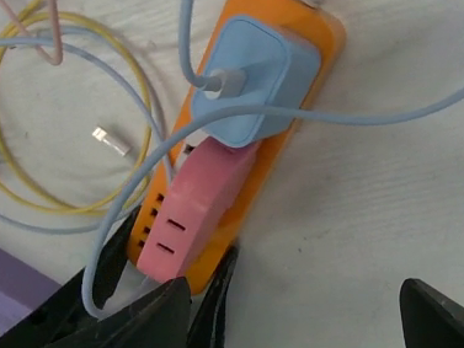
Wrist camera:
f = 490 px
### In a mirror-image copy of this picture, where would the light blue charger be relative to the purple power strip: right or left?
left

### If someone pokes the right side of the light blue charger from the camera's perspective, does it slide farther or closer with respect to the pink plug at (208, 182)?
closer

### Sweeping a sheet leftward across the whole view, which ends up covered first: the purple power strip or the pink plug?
the pink plug

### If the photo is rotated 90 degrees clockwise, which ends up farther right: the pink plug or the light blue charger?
the light blue charger

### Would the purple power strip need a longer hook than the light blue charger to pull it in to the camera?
yes

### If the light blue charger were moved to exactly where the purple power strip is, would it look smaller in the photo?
yes

